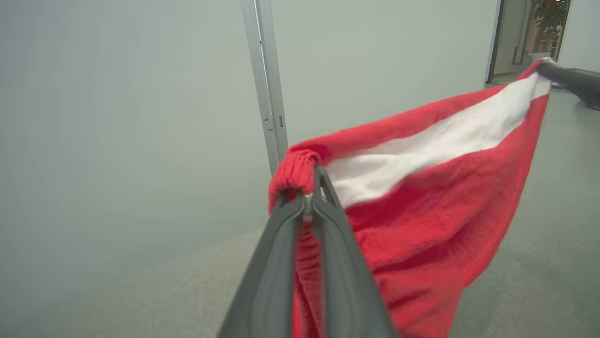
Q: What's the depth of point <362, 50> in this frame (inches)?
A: About 28.3 in.
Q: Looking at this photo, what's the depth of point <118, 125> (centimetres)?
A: About 53.2 cm.
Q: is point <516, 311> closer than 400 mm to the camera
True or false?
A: True.
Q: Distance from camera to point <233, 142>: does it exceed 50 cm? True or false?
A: True.
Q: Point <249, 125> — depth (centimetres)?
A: About 65.4 cm.
